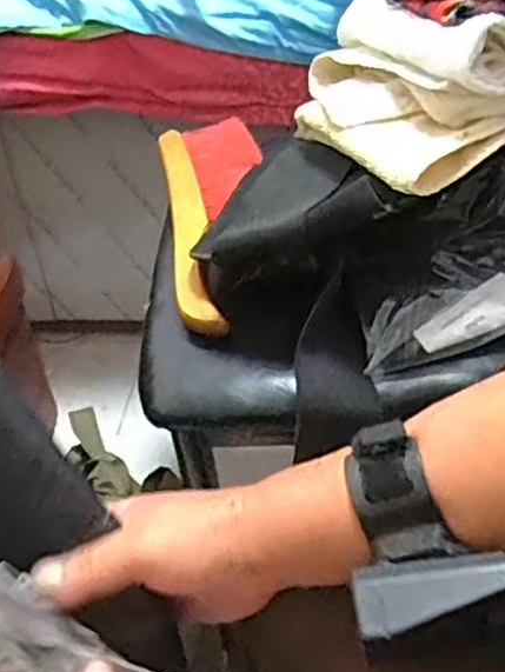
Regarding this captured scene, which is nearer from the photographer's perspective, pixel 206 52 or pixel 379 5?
pixel 379 5

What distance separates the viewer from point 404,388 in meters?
0.536

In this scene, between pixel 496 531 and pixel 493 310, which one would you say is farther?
pixel 493 310

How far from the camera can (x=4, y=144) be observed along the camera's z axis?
101.0cm

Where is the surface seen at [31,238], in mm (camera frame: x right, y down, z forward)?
(-328, -144, 1104)

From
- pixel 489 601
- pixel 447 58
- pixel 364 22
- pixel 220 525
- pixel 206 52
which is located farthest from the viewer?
pixel 206 52

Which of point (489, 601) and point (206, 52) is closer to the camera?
point (489, 601)

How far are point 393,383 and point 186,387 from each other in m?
0.146

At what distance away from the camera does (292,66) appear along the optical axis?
829 millimetres

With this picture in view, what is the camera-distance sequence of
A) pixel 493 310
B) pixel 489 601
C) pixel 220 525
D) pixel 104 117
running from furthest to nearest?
1. pixel 104 117
2. pixel 493 310
3. pixel 220 525
4. pixel 489 601

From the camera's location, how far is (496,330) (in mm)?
519

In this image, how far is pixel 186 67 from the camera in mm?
839

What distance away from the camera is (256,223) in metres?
0.533

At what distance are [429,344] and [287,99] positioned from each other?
443 mm

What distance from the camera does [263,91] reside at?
85.7cm

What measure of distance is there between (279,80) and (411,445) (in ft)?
1.930

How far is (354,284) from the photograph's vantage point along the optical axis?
1.843 feet

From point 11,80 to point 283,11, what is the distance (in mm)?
329

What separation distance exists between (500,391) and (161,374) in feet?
0.918

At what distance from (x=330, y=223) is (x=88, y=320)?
0.777 metres

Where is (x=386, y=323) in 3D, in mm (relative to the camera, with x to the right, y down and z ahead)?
(93, -10, 538)

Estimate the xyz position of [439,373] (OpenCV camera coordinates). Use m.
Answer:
(0.127, 0.024, 0.534)

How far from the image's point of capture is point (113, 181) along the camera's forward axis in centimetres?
103.2
